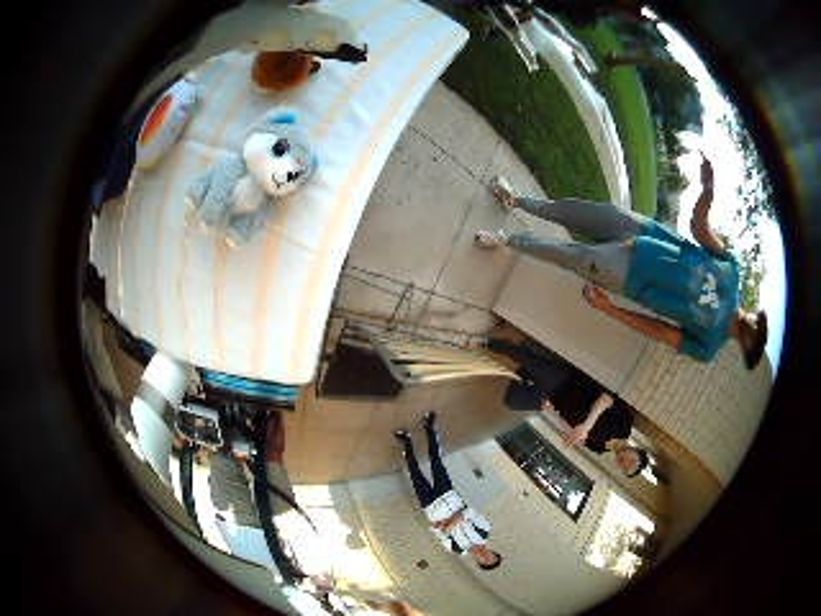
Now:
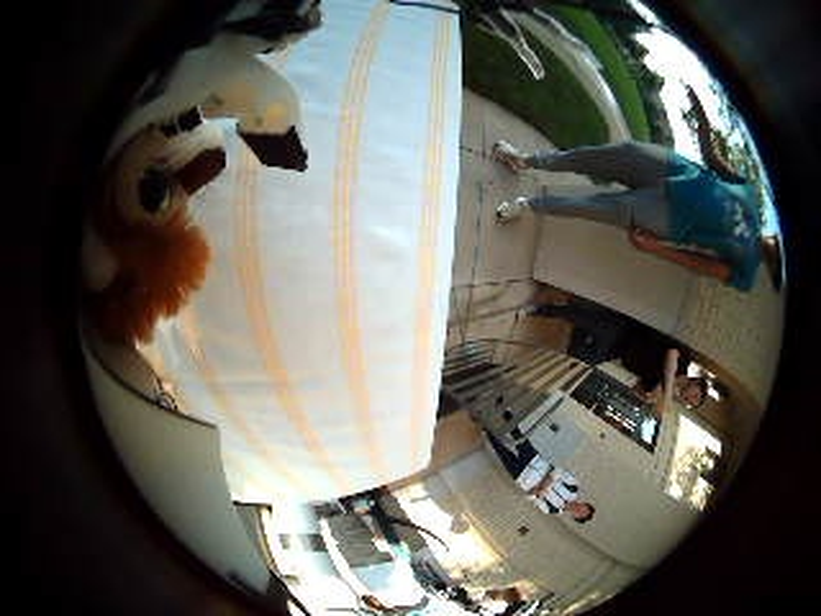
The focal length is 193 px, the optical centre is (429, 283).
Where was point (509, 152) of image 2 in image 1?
[504, 189]
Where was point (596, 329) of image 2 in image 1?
[542, 373]
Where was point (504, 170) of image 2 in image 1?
[494, 202]
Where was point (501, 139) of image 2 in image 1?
[502, 176]
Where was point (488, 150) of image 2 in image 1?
[487, 180]
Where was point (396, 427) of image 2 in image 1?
[294, 274]
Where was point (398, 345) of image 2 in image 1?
[333, 181]
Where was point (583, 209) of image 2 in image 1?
[550, 250]
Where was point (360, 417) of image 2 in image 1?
[274, 233]
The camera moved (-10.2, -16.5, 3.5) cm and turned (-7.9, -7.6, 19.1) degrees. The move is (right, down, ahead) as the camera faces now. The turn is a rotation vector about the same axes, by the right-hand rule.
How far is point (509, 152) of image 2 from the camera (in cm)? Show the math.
In image 1: (504, 189)
Lens distortion: too large to triangulate
Depth by eye ≈ 99.7 cm
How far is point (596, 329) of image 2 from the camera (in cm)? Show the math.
In image 1: (542, 373)
Lens distortion: too large to triangulate
Depth by eye ≈ 107.9 cm
